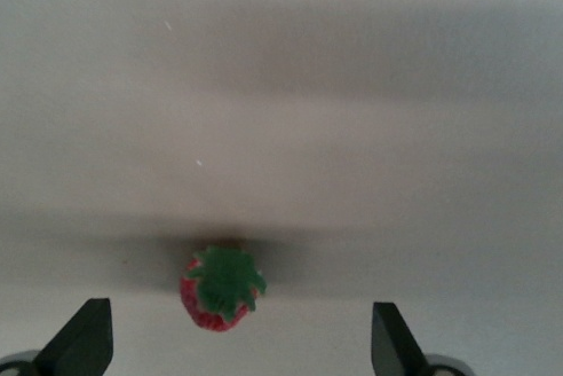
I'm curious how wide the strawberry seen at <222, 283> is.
3.0 centimetres
